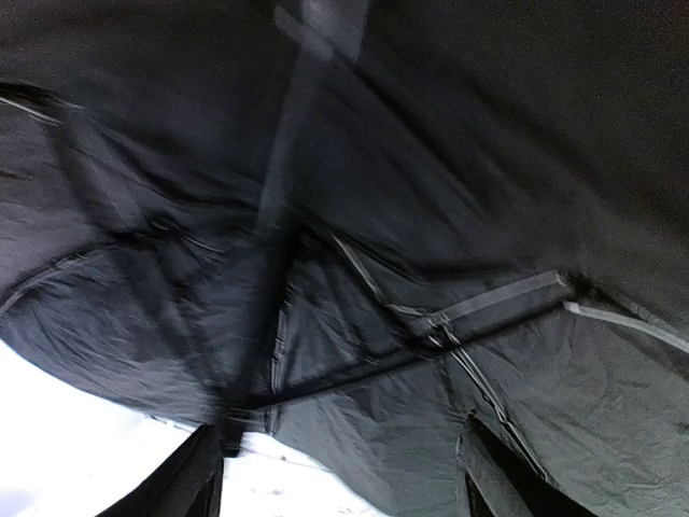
the spot at (296, 478) vs the spot at (192, 453) nearer camera:
the spot at (192, 453)
the spot at (486, 447) to the spot at (163, 455) dist:
73.4 cm
the spot at (126, 472) or the spot at (214, 463) farther away:
the spot at (126, 472)
the spot at (163, 455) vs the spot at (239, 497) closest:
the spot at (239, 497)
